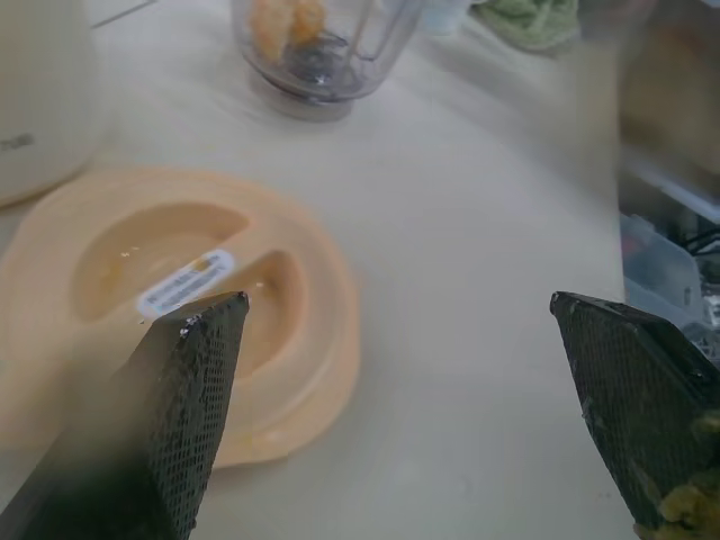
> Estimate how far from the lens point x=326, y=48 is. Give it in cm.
24.9 cm.
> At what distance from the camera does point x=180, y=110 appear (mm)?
Roughly 255 mm.
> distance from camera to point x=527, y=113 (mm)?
Point x=527, y=113 sits about 410 mm away.
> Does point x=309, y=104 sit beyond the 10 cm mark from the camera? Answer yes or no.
yes
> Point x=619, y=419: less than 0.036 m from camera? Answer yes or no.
no
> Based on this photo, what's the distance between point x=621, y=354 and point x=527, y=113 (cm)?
Approximately 38.8 cm.
